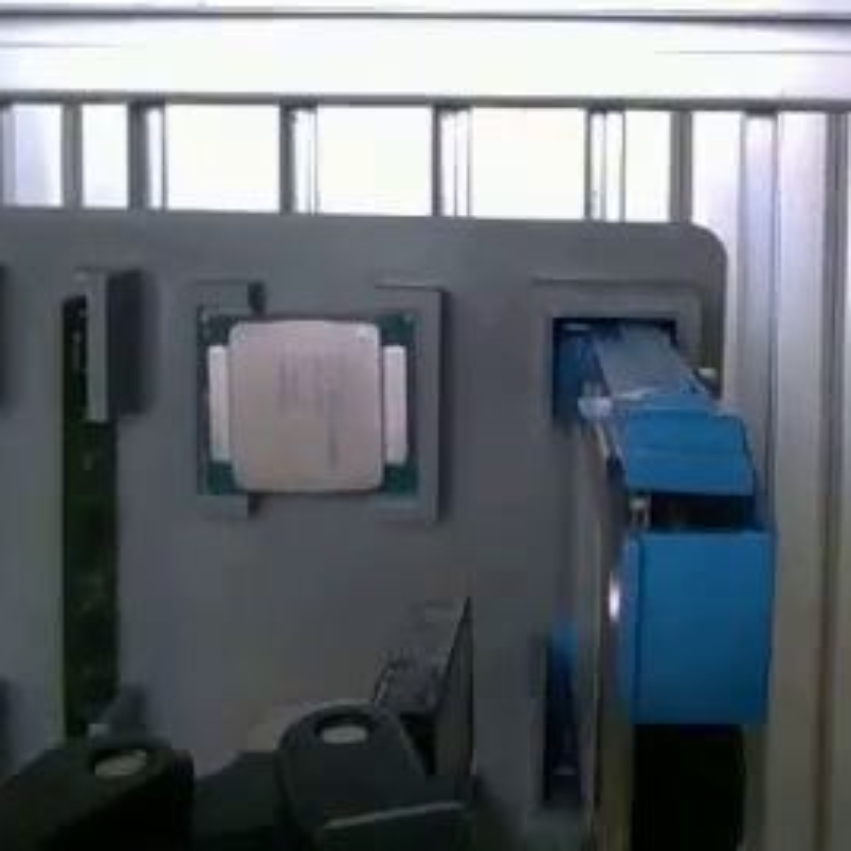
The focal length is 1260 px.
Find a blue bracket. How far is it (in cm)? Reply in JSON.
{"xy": [693, 573], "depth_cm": 16.8}
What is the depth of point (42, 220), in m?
0.32
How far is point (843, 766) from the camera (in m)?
0.33
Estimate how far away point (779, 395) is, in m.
0.32
